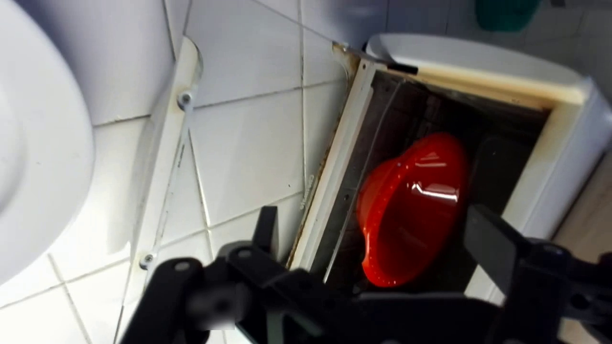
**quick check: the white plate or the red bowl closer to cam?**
the white plate

